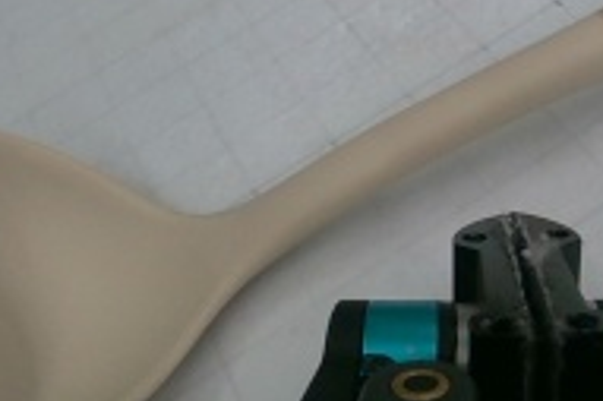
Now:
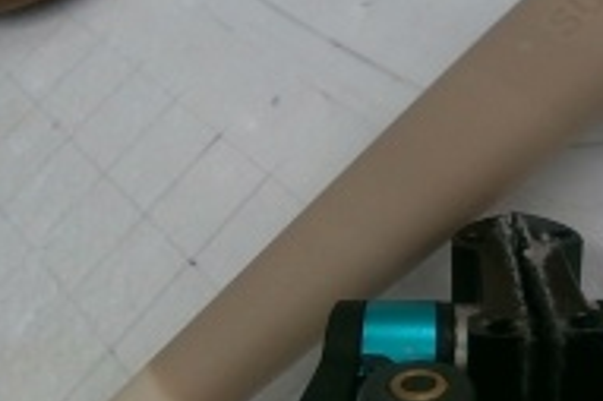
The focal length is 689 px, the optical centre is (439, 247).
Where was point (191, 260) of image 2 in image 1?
[556, 1]
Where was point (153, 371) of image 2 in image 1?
[597, 16]
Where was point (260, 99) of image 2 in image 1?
out of view
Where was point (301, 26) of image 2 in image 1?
out of view
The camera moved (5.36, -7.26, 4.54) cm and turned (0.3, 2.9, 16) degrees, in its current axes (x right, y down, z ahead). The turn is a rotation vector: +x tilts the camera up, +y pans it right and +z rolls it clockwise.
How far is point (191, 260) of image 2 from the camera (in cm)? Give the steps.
Match in image 1: (556, 1)
Lens distortion: small
Corrected for the turn = (556, 1) rotated by (-0.3, -2.9, -16) degrees = (450, -12)
Shift in y = -12 − 260 = -272 px
Pixels from centre = -12 − 247 = -259 px
Depth = (focal length × move down − pixels from centre × move ahead) / shift = (689 × (-7.26) − (-259) × 4.54) / (-272) = (-5002.14 − (-1175.86)) / (-272) = -3826.28 / (-272) = 14.1 cm
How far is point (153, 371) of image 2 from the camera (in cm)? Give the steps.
Match in image 1: (597, 16)
Lens distortion: small
Corrected for the turn = (597, 16) rotated by (-0.3, -2.9, -16) degrees = (493, -8)
Shift in y = -8 − 371 = -379 px
Pixels from centre = -8 − 247 = -255 px
Depth = (focal length × move down − pixels from centre × move ahead) / shift = (689 × (-7.26) − (-255) × 4.54) / (-379) = (-5002.14 − (-1157.7)) / (-379) = -3844.44 / (-379) = 10.1 cm
